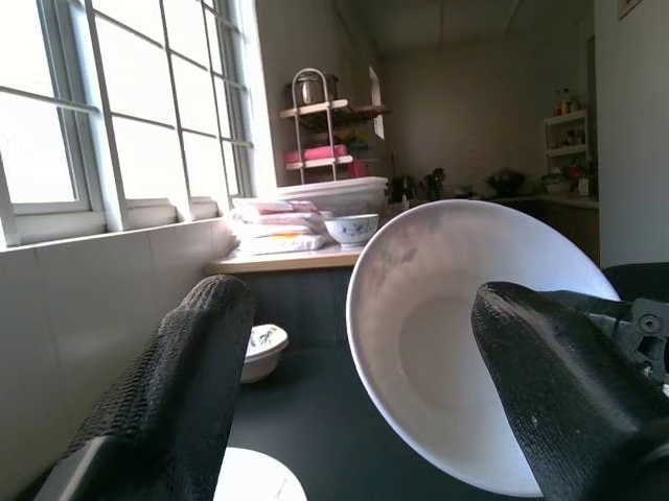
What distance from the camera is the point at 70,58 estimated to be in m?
0.67

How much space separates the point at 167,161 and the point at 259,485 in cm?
72.3

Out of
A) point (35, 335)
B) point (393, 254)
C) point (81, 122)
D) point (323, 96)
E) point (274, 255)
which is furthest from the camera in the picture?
point (323, 96)

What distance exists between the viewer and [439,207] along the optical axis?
0.21 meters

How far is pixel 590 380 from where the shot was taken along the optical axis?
0.06 meters

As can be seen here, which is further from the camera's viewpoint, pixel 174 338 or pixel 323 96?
pixel 323 96

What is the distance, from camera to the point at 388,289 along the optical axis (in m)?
0.22

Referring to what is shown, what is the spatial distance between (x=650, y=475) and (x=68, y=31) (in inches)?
33.74

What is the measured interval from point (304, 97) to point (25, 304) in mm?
976

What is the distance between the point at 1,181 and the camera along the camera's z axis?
509 mm

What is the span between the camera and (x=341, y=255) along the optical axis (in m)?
0.78

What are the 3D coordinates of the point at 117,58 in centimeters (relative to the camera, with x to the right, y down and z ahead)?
(-40.2, -35.4, 77.3)

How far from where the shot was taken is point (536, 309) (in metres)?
0.08

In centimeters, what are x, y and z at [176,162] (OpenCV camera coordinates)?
(-33.9, -18.8, 89.5)

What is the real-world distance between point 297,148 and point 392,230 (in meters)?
1.17

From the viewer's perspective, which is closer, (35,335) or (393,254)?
(393,254)

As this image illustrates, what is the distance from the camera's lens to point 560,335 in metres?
0.07

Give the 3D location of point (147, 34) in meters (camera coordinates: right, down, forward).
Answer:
(-0.382, -0.439, 0.852)

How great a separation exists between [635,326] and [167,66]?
951 millimetres

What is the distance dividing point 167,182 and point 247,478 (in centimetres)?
68.2

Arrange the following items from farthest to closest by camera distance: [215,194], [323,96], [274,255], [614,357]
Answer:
[323,96]
[215,194]
[274,255]
[614,357]

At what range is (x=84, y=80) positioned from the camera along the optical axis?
2.243ft

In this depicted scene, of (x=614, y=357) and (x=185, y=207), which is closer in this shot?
(x=614, y=357)
